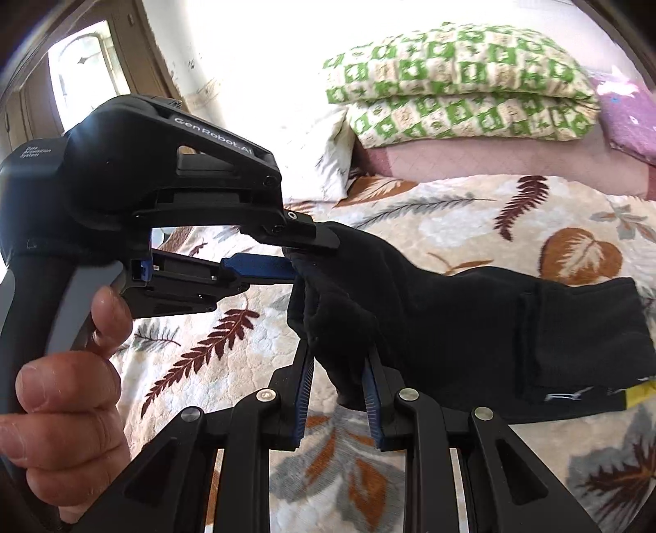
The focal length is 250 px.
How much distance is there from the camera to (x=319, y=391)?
20.9 cm

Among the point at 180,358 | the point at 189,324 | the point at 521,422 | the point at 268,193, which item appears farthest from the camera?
the point at 189,324

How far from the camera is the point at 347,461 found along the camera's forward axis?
154 mm

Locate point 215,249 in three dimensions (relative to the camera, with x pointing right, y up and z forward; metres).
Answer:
(-0.272, 0.076, 0.530)

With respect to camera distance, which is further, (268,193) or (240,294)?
(240,294)

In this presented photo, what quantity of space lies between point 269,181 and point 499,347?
193 mm

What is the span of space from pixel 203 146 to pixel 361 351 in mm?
102

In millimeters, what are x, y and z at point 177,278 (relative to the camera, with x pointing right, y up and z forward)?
(-80, 2, 111)

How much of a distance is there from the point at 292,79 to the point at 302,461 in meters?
0.988

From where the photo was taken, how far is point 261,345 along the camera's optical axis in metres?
0.268

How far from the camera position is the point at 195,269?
11.8 cm

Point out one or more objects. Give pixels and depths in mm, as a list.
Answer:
- blanket (451, 213): 344 mm

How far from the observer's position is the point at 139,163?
6.0cm

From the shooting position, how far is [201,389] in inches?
9.34

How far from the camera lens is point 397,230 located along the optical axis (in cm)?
35.4

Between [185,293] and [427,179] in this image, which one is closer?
[185,293]

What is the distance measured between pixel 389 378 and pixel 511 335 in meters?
0.143

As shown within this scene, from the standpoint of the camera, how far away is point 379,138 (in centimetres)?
42.5
